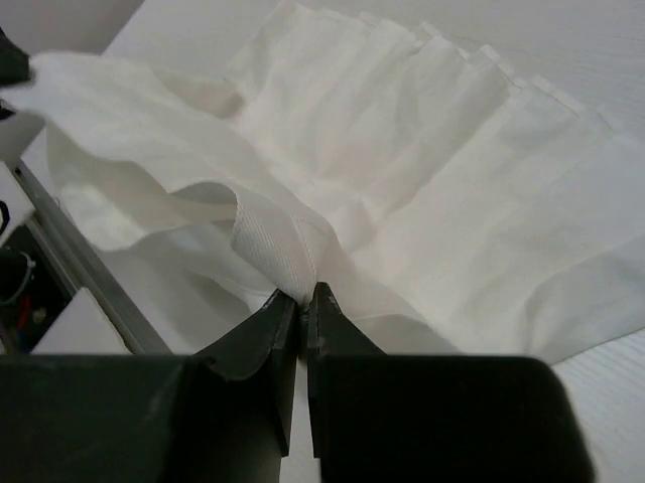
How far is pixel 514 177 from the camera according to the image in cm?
27.5

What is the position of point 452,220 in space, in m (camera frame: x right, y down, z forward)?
(0.092, -0.019, 0.281)

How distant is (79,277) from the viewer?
461 mm

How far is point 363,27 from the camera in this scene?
1.292ft

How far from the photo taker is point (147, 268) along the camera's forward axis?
0.415 metres

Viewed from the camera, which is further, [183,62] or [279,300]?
[183,62]

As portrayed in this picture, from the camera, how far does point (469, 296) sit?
10.00 inches

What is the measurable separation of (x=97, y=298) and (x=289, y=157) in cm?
26.6

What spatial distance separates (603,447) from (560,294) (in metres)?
0.085

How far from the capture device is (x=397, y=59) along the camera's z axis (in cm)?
35.6

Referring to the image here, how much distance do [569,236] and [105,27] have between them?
0.779m

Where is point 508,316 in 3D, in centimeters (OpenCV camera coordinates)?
(11.5, 4.3, 24.3)

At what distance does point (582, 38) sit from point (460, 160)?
0.141 meters

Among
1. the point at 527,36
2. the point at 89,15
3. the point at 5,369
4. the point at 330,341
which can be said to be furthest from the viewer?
the point at 89,15

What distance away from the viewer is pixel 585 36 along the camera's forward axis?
30.6 cm

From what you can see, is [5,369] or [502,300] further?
[502,300]

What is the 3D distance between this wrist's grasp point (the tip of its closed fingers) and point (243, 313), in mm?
207

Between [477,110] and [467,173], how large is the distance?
0.055 metres

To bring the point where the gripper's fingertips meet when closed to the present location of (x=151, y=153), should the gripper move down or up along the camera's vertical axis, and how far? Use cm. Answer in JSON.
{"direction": "up", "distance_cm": 6.3}

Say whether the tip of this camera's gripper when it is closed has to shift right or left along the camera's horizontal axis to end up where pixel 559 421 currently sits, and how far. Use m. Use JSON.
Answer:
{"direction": "right", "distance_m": 0.025}

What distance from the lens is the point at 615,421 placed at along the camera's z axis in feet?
0.699

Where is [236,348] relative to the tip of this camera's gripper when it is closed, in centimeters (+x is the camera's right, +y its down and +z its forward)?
(-1.2, 0.5, -6.6)

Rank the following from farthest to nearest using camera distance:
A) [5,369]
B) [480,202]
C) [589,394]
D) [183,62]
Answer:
[183,62]
[480,202]
[589,394]
[5,369]

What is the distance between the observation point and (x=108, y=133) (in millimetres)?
191

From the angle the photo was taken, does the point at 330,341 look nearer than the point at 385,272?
Yes

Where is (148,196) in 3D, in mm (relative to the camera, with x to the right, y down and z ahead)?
(-87, -25, 196)

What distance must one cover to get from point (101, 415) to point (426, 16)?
44.3 cm
